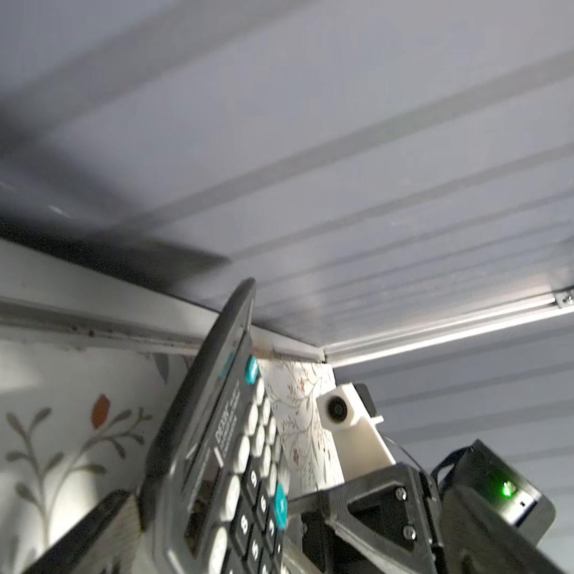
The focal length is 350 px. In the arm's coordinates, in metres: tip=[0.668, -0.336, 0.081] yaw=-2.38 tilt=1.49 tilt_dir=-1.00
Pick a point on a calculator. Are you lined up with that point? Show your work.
Calculator: pixel (220, 473)
Spot straight below the gripper: (189, 526)
Gap right in the image ≈ 0.012 m
Gap up in the image ≈ 0.022 m
Image right, in the arm's axes = (cos(yaw), sin(yaw)) = (cos(-2.38), sin(-2.38)) = (-0.724, -0.690)
Image up, in the arm's axes = (-sin(yaw), cos(yaw)) = (0.690, -0.724)
Move = gap right × image right + gap up × image up = 0.012 × (-0.724, -0.690) + 0.022 × (0.690, -0.724) = (0.006, -0.024) m
Target = tip + move = (0.668, -0.336) + (0.006, -0.024) = (0.674, -0.360) m
Distance to move = √(0.006² + (-0.024)²) = 0.025 m
Lined up (within 0.02 m)? 0.025 ≥ 0.02, so no
